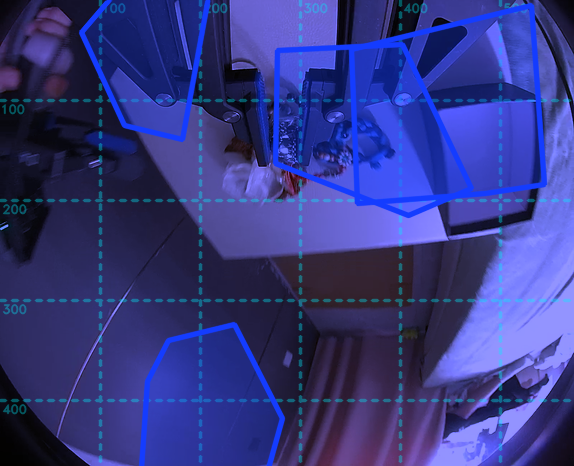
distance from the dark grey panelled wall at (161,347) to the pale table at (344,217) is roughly 0.675 metres
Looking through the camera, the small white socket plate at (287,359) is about 1.115 metres away.
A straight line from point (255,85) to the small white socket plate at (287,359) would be 1.377 metres long.
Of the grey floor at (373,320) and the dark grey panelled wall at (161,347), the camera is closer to the dark grey panelled wall.
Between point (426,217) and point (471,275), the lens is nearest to point (426,217).
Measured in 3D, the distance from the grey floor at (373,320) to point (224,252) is 1.258 metres.
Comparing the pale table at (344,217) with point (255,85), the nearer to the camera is point (255,85).
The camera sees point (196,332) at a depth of 0.658 metres.
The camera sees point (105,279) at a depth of 0.427 metres.
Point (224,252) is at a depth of 0.369 metres.
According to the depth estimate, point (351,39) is 0.040 metres from the camera.
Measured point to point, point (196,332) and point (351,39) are 0.836 metres apart.
